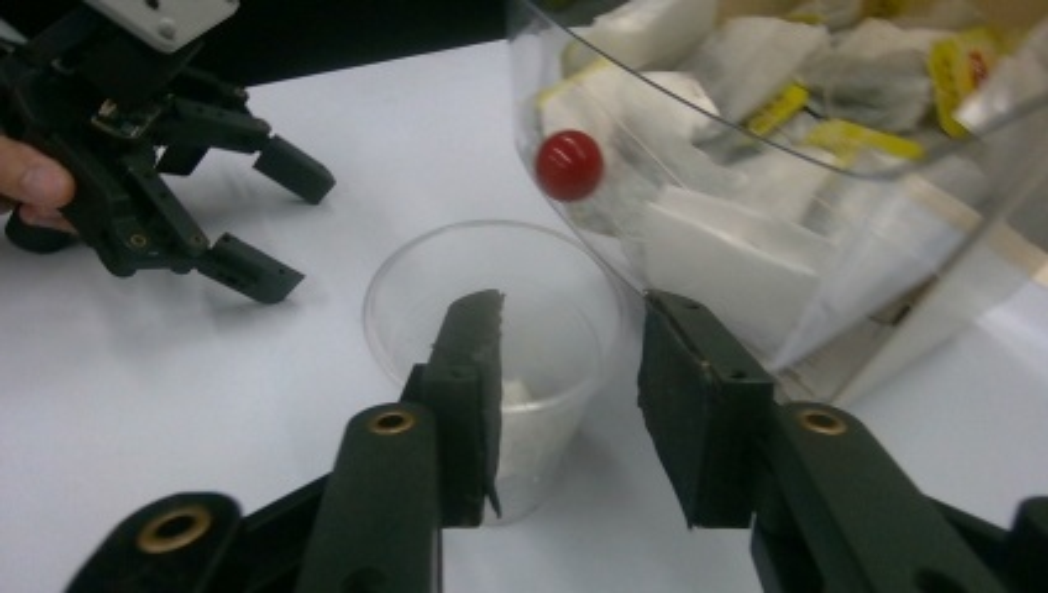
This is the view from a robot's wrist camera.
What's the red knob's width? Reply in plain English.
That'd be about 0.6in.
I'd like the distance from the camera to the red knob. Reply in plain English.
5.0in or so.
